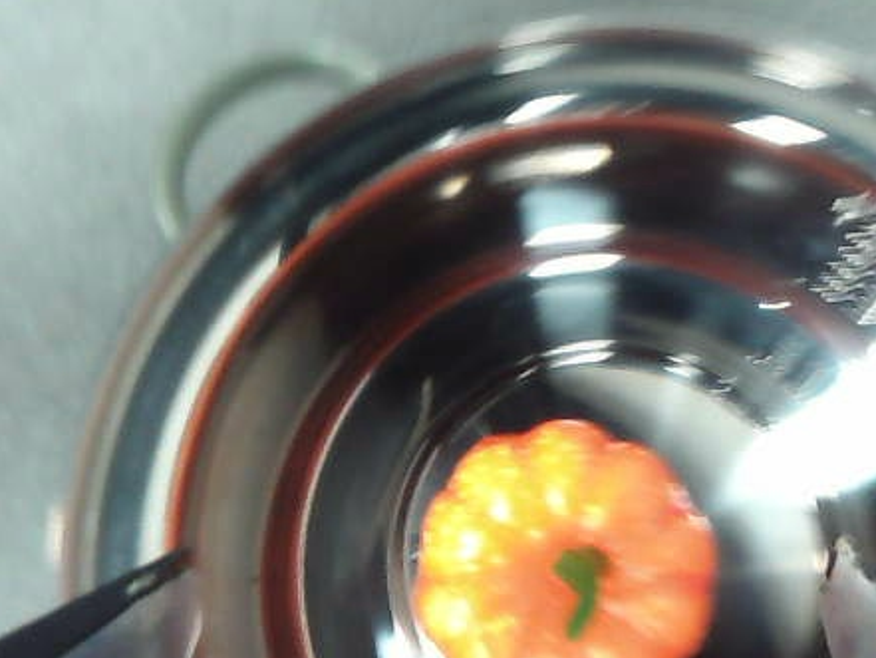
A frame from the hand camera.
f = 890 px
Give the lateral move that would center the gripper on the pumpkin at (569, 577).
right by 1.3 centimetres

